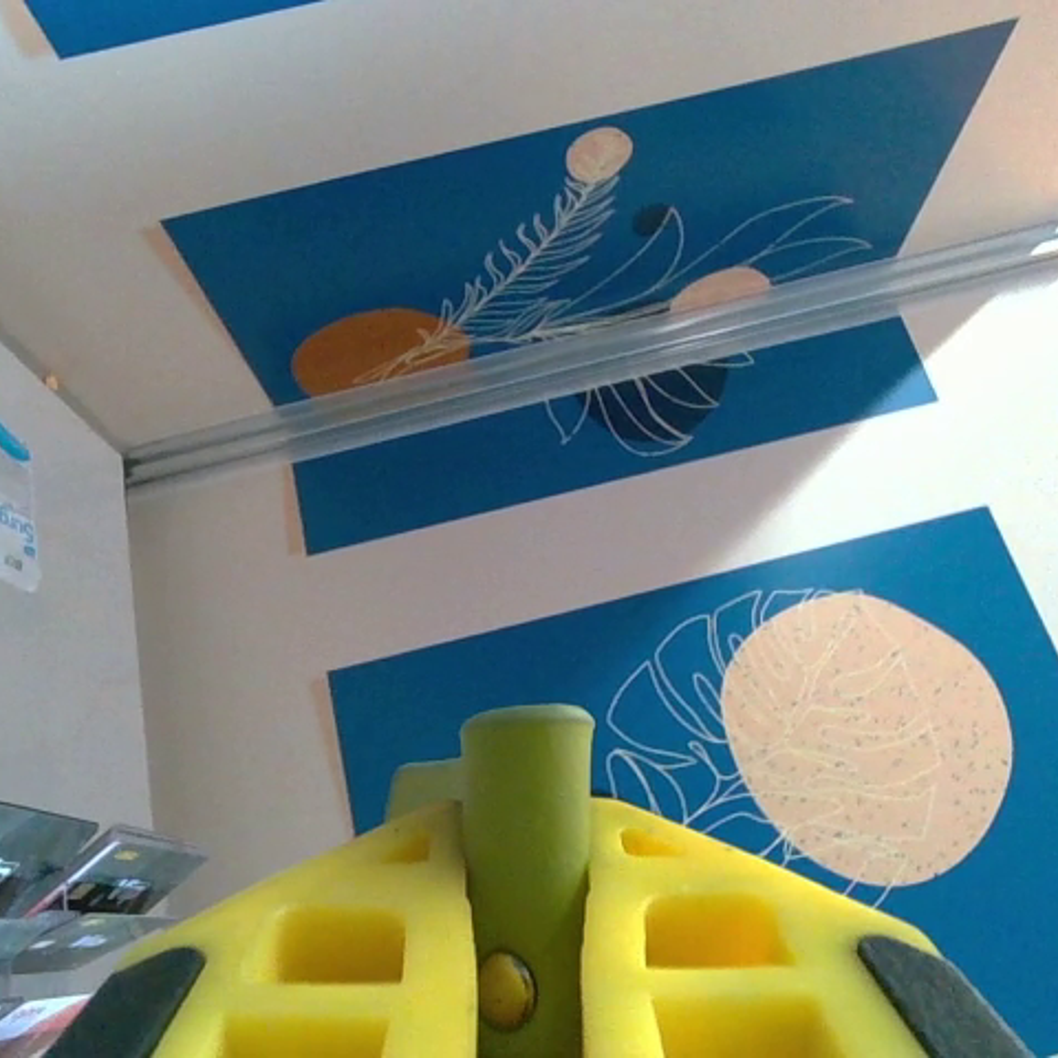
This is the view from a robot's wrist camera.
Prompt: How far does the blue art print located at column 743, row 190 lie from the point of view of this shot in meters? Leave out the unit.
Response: 0.706

